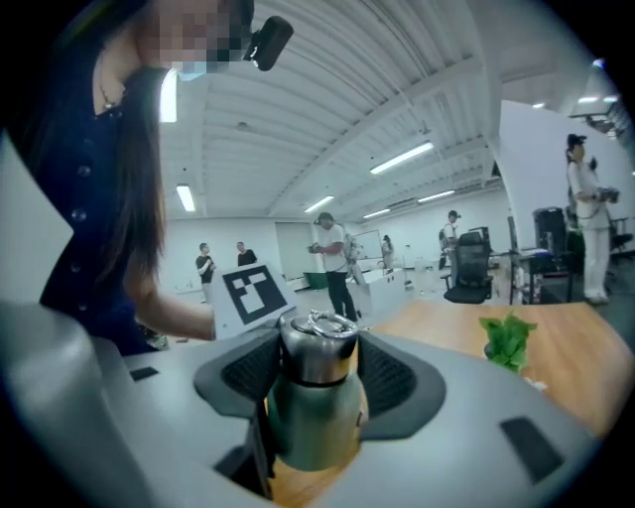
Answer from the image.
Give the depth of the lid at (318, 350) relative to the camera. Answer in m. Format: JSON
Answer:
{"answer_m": 0.07}
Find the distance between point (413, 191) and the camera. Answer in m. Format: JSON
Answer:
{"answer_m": 3.82}
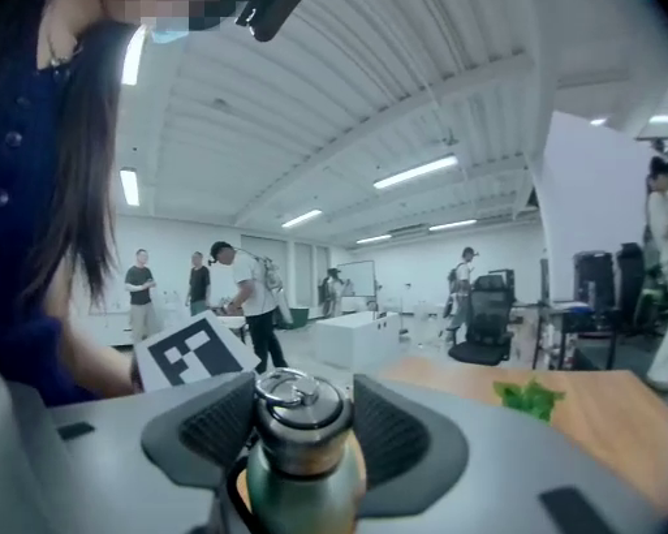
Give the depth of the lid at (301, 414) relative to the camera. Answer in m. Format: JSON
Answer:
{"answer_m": 0.07}
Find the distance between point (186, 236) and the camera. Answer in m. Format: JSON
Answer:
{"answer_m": 3.23}
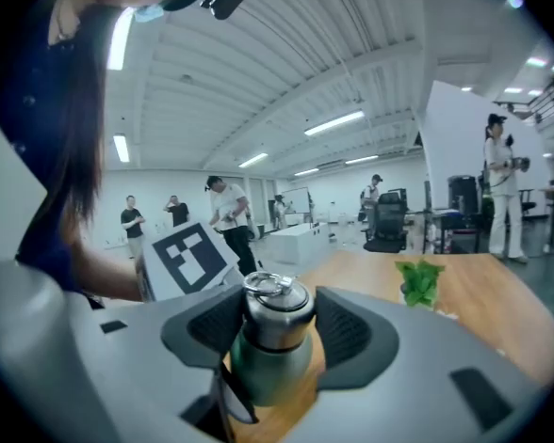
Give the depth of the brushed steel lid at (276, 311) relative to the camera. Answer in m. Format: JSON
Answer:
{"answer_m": 0.07}
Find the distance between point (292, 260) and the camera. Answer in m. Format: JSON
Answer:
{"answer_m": 2.87}
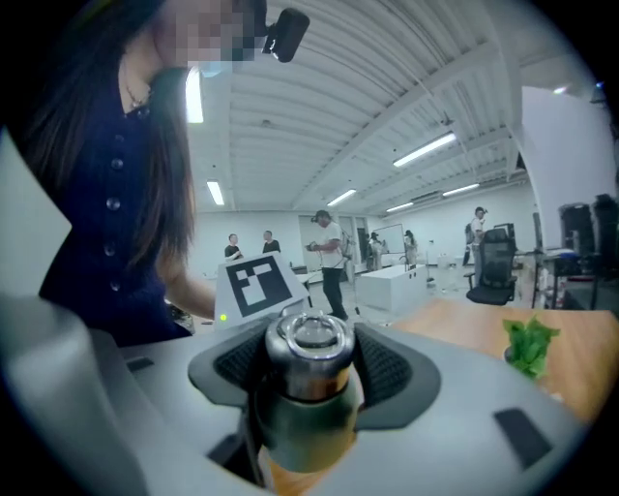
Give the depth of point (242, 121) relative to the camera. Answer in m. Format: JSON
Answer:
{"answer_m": 1.34}
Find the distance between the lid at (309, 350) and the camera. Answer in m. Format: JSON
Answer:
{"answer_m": 0.06}
